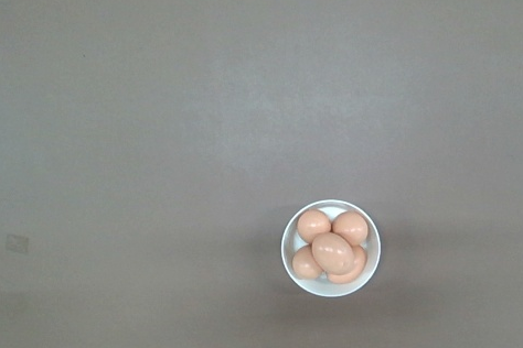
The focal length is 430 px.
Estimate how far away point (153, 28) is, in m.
0.518
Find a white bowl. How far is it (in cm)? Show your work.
Pixel: (321, 286)
Opposite edges: (281, 248), (380, 248)
Size in the image = 380 - 281 = 99 px
Physical size ≈ 11.9 cm
Depth = focal length * physical size / size in the image = 430 * 11.9 / 99 = 51.7 cm
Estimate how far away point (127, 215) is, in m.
0.554
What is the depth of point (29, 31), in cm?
52.0
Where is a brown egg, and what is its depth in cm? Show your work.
Pixel: (333, 253)
Opposite edges: (312, 253), (353, 253)
Size in the image = 353 - 312 = 41 px
Physical size ≈ 4.7 cm
Depth = focal length * physical size / size in the image = 430 * 4.7 / 41 = 49.3 cm
